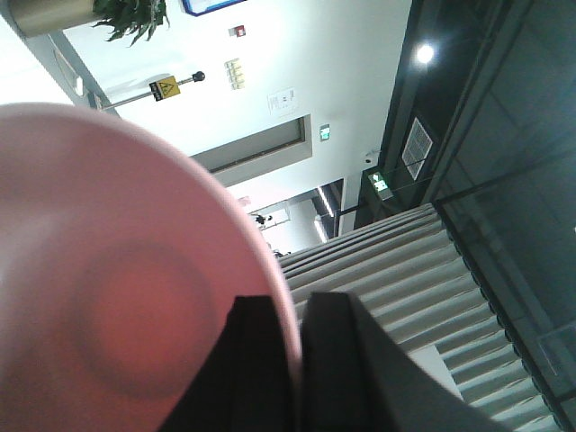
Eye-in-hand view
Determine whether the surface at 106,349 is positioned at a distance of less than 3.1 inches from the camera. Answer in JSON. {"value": false}
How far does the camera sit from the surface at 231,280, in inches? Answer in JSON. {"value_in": 5.7}
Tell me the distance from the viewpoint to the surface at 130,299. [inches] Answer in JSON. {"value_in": 6.1}
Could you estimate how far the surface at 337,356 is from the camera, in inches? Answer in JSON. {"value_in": 3.6}
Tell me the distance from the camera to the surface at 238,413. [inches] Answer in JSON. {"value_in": 3.0}
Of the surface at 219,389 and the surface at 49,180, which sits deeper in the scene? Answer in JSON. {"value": "surface at 49,180"}
